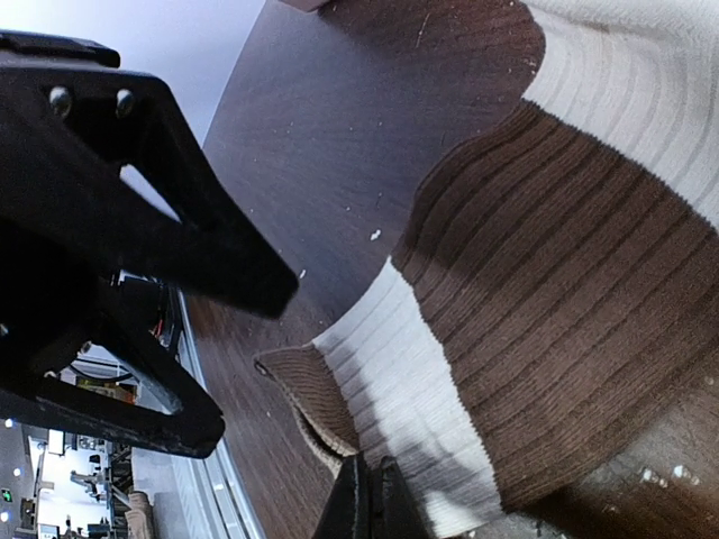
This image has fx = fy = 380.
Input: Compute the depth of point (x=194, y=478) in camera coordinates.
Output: 24.3 cm
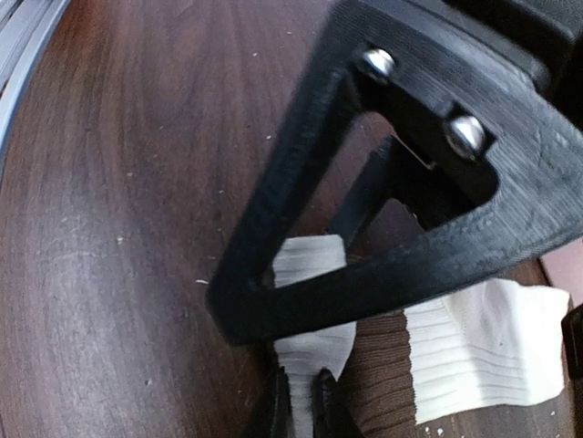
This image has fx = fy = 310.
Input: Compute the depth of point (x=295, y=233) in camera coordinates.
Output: 12.7 cm
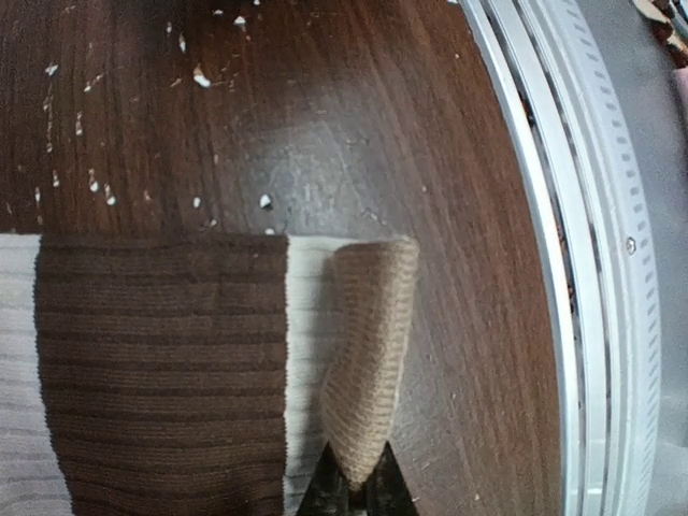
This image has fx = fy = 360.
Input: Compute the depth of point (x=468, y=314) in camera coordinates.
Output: 11.7 cm
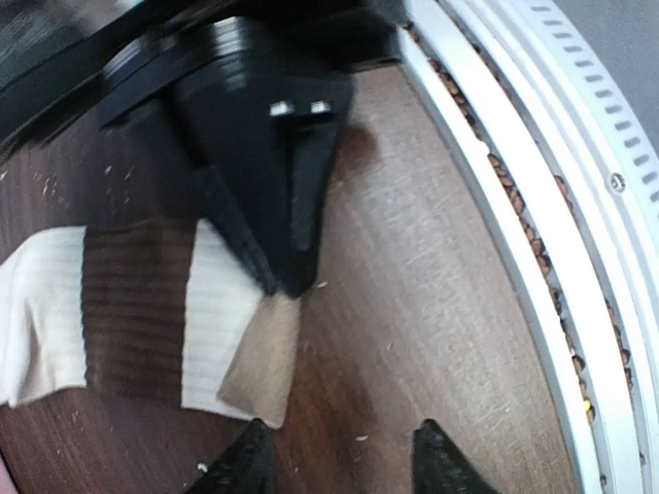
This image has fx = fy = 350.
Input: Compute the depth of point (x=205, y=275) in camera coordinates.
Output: 13.8 cm
